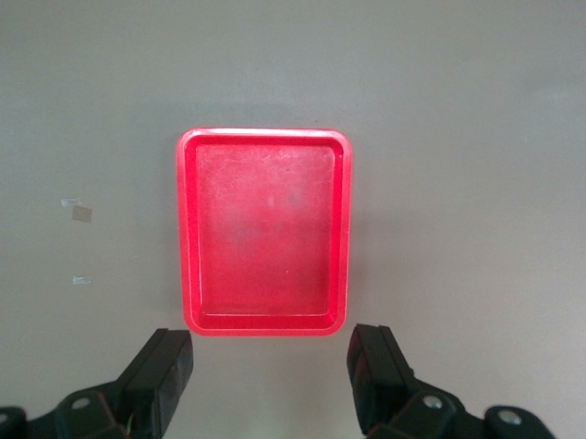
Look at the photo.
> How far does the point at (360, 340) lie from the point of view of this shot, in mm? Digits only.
218
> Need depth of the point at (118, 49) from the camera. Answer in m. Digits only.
0.534
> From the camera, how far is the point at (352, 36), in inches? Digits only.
21.1
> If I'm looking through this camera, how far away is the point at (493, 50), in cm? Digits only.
54.2
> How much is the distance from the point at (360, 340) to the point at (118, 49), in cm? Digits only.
54.8
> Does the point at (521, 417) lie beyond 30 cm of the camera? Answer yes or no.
No
